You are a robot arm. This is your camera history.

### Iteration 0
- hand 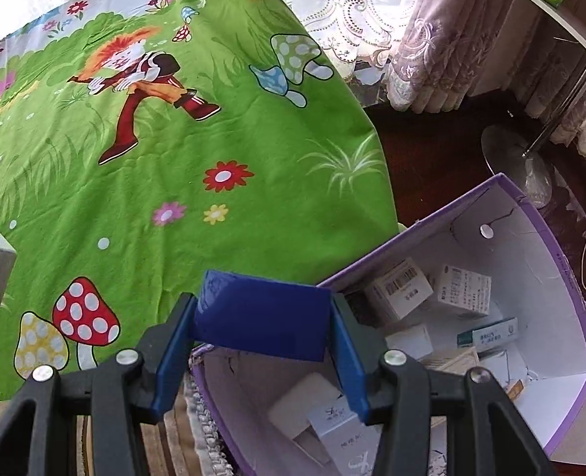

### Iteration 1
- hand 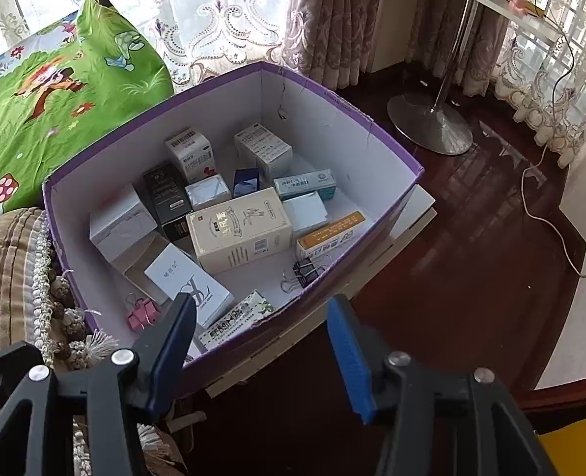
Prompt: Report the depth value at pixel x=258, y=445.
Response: 656 millimetres

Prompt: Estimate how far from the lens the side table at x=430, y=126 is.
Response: 1194 millimetres

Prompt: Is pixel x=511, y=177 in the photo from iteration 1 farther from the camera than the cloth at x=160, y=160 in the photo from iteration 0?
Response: yes

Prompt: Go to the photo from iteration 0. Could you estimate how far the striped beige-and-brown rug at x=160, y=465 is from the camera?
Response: 113 millimetres

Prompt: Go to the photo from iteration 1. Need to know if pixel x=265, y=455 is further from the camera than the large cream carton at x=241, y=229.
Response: yes

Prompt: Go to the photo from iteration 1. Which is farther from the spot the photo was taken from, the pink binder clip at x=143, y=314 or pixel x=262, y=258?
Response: pixel x=262, y=258

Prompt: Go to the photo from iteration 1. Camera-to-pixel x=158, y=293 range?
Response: 293 millimetres

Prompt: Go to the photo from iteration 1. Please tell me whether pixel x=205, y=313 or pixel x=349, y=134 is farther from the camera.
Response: pixel x=349, y=134

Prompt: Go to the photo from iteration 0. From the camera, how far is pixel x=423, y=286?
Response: 230 millimetres

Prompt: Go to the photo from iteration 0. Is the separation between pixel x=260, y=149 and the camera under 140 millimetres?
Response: no

